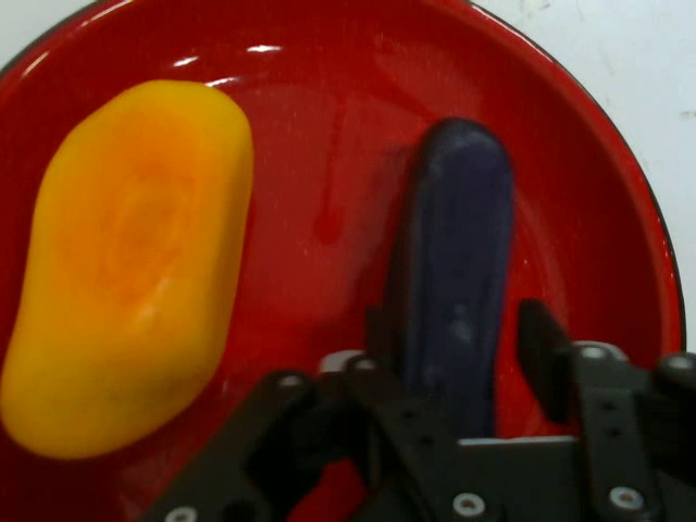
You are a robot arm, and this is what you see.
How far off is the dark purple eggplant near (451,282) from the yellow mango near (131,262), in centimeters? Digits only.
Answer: 9.1
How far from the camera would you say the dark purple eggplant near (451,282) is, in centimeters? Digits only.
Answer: 19.0
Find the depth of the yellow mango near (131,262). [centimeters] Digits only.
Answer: 18.5
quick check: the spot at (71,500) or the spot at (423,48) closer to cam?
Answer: spot at (71,500)
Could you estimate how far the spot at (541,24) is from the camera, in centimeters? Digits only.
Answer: 30.6
